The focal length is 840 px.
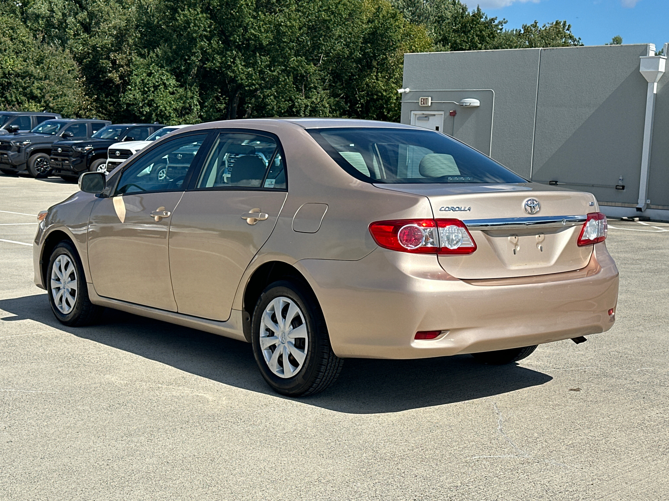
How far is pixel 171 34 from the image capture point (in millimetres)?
46594

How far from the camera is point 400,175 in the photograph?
16.5 feet

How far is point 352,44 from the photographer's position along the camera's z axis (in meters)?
51.3

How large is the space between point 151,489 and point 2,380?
2.12 metres

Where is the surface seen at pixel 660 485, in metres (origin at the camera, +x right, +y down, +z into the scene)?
(1.46, 1.06, 3.75)

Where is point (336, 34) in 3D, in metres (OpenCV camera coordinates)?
(0.11, -12.92, 50.03)

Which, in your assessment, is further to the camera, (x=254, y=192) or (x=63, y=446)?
(x=254, y=192)

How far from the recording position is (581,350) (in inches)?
254

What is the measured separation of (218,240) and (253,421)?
1340 millimetres

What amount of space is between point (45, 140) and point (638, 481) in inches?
1066

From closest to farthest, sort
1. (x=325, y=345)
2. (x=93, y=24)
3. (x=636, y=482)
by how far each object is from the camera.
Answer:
(x=636, y=482)
(x=325, y=345)
(x=93, y=24)

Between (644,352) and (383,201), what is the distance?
291 centimetres

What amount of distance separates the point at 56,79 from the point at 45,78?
613 millimetres

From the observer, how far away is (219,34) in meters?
47.0

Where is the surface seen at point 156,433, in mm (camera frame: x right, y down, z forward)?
(-923, 951, 4328)

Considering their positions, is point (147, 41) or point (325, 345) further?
point (147, 41)

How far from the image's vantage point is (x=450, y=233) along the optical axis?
4500mm

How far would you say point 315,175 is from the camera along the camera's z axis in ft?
16.4

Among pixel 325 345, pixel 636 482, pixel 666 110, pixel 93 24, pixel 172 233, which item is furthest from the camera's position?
pixel 93 24

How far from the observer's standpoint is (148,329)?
6883 millimetres

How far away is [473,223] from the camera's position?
4.53 meters

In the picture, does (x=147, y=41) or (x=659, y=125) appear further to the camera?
(x=147, y=41)

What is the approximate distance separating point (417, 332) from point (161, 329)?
10.2ft
